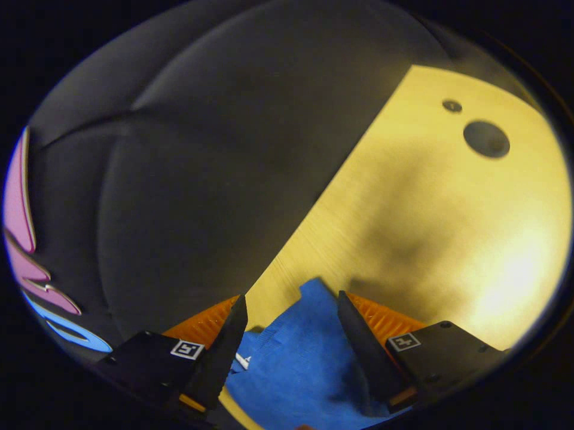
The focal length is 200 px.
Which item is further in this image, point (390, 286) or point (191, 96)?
point (390, 286)

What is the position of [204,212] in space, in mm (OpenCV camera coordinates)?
(-84, -3, 183)

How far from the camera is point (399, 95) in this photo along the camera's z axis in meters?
0.200

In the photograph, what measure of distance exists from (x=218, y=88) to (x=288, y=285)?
0.933 ft

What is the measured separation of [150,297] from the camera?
8.10 inches

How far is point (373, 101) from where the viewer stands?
0.672ft

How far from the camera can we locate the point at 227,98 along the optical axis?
0.123m

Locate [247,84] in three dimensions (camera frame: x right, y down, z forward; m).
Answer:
(-0.032, -0.123, 0.122)

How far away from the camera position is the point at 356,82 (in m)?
0.170

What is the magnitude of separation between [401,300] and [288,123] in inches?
9.03

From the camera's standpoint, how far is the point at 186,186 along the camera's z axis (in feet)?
0.504

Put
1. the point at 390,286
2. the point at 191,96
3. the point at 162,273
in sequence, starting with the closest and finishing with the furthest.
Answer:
the point at 191,96 → the point at 390,286 → the point at 162,273

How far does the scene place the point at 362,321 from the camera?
9.3 centimetres

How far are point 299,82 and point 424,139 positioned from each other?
161 millimetres

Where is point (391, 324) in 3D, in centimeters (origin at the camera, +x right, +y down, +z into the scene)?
(6.3, 7.3, 8.4)

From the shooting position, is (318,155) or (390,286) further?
(318,155)

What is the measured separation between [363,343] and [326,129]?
0.229 meters

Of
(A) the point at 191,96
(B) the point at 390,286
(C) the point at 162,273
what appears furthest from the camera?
(C) the point at 162,273

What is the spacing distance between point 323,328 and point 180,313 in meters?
0.261

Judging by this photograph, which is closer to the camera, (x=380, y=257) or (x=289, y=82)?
(x=289, y=82)

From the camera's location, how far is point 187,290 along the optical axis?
0.792ft

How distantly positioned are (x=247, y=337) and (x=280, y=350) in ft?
0.282

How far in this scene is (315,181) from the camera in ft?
0.814
